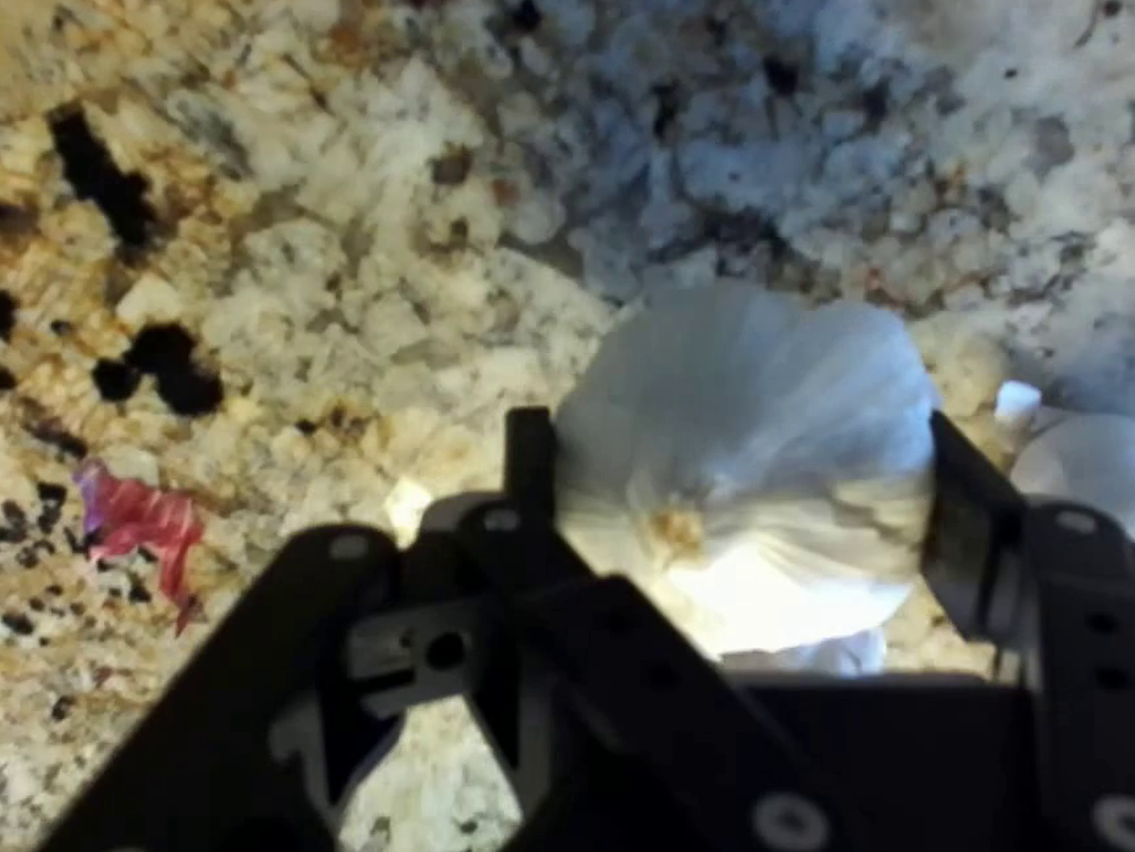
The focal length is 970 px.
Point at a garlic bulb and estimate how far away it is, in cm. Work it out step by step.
Location: (748, 406)
Opposite edges: (733, 653), (753, 286)
Size in pixels = √((753 − 733)² + (653 − 286)²) = 368 px
Real size ≈ 5.6 cm
Depth = focal length × real size / size in pixels = 970 × 5.6 / 368 = 14.8 cm
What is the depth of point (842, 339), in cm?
14.5
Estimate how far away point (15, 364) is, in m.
0.209
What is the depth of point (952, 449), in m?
0.147
